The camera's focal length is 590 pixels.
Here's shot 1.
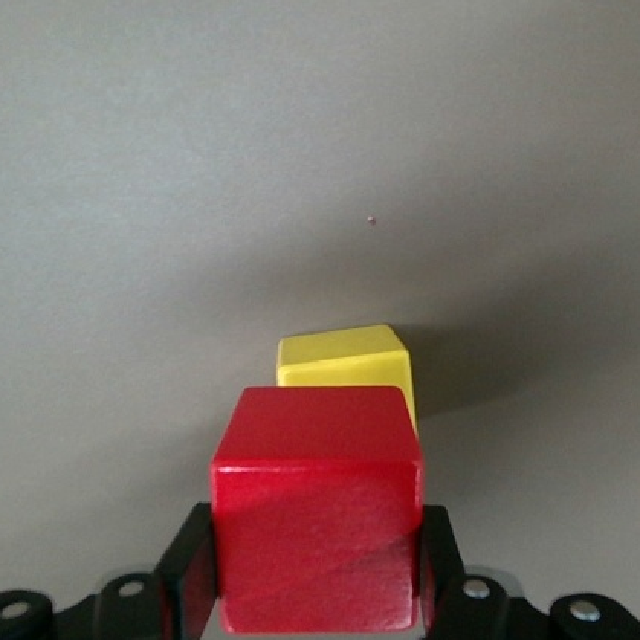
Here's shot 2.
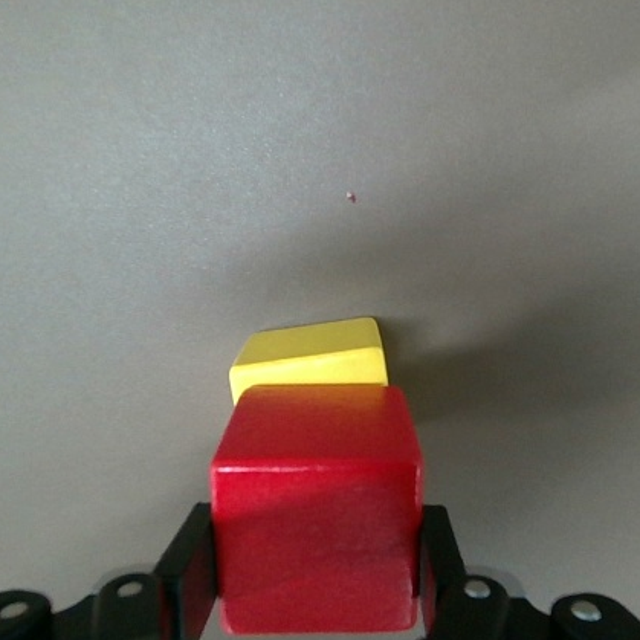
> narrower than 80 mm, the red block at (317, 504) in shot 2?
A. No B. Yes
B.
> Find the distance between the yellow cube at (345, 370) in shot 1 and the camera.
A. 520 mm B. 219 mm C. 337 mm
B.
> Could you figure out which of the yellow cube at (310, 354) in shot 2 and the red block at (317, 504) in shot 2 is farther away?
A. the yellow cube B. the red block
A.
